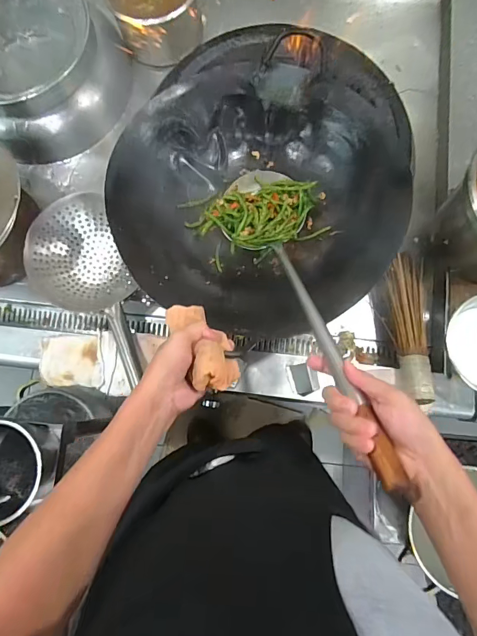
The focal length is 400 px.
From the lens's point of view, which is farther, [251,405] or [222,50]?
[251,405]

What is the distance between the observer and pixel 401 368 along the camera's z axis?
0.703 m

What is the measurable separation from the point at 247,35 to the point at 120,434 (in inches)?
29.14

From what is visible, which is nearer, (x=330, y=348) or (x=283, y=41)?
(x=330, y=348)

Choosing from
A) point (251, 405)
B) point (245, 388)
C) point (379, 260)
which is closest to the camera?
point (379, 260)

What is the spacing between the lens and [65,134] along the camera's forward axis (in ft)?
2.757

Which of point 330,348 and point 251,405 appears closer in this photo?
point 330,348

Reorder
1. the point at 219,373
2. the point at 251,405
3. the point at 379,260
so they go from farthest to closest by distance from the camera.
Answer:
1. the point at 251,405
2. the point at 379,260
3. the point at 219,373

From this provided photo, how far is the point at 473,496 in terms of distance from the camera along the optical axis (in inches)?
14.80

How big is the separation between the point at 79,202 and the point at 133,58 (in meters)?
0.355

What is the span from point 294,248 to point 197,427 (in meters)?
1.002

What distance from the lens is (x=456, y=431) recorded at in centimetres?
146.6

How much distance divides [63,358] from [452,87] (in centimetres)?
94.7

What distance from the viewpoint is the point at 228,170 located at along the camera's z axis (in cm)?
69.4

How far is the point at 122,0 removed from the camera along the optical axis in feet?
2.637

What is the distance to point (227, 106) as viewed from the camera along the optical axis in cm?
65.7

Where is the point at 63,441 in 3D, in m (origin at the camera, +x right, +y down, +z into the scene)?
(-0.309, 0.219, 0.700)

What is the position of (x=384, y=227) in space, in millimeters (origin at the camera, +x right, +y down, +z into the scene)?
(217, -134, 587)

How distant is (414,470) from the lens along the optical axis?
0.394 m

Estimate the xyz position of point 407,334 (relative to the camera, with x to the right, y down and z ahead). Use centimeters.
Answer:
(30.1, 3.0, 70.5)

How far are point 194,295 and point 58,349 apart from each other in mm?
299

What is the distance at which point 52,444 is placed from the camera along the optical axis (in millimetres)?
717

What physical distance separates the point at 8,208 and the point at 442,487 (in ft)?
2.341
